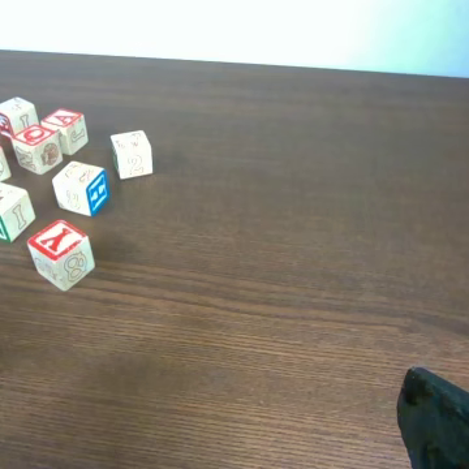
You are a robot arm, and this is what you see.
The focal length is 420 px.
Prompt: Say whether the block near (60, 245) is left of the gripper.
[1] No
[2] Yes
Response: [2] Yes

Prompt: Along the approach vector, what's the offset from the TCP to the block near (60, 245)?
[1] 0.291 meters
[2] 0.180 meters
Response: [2] 0.180 meters

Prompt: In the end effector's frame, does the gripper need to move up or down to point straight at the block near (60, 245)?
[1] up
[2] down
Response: [2] down

